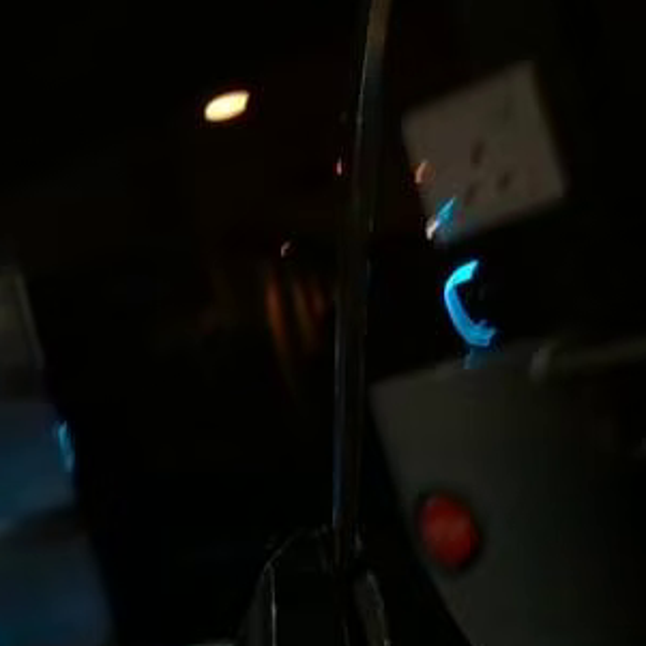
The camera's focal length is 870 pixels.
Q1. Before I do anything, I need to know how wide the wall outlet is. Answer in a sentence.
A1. I'd put it at 8.1 centimeters.

